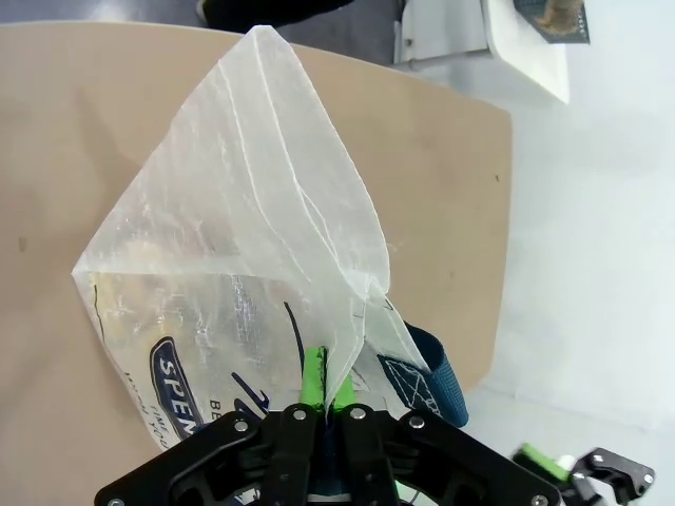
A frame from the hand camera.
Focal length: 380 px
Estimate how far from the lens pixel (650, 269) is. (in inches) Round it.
33 inches, roughly.
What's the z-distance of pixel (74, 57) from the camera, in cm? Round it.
Depth: 24 centimetres.
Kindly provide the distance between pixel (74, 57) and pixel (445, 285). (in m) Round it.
Straight line: 0.60 metres.
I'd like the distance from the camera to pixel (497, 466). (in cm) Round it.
I'd estimate 8 centimetres.
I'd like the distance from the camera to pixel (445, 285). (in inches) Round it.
I'd estimate 25 inches.
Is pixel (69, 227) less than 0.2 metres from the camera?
no
